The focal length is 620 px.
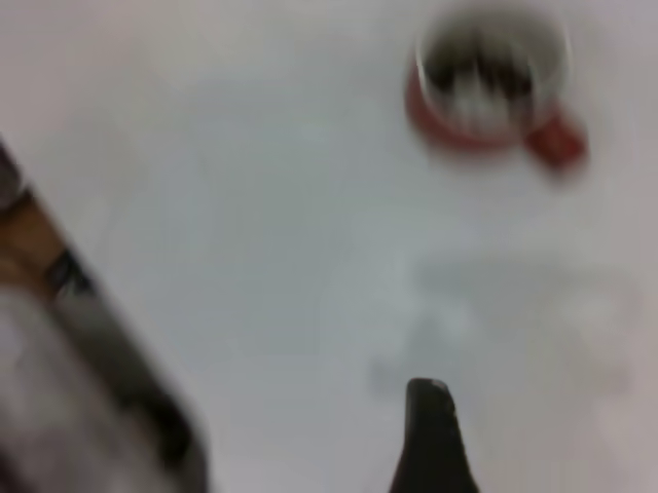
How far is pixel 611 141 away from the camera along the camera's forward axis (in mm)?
401

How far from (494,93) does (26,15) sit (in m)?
0.34

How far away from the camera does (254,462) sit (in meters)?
0.43

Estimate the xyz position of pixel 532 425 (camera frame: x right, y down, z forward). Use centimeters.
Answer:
(13.3, 11.2, 40.3)

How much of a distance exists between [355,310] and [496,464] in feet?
0.44

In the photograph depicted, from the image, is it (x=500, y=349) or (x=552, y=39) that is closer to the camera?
(x=552, y=39)

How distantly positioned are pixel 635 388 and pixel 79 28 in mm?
453

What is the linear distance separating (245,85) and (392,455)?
272 millimetres

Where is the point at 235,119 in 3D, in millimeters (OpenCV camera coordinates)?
(-61, -93, 439)

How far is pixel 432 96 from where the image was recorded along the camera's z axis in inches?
13.16

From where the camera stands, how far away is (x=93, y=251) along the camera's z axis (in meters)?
0.45

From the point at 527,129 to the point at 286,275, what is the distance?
7.10 inches

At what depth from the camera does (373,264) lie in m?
0.42

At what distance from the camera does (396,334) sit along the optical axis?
417mm

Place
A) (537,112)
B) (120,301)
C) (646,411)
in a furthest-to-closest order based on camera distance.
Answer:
(120,301) → (646,411) → (537,112)

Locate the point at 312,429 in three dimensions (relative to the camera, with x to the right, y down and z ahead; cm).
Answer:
(-0.8, 12.1, 42.5)

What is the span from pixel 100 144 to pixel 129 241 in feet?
0.24

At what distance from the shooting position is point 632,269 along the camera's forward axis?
39.6 cm

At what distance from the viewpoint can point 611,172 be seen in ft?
1.31

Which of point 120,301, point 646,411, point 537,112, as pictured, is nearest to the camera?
point 537,112

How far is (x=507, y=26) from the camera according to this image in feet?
1.22

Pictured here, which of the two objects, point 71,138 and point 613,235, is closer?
point 613,235
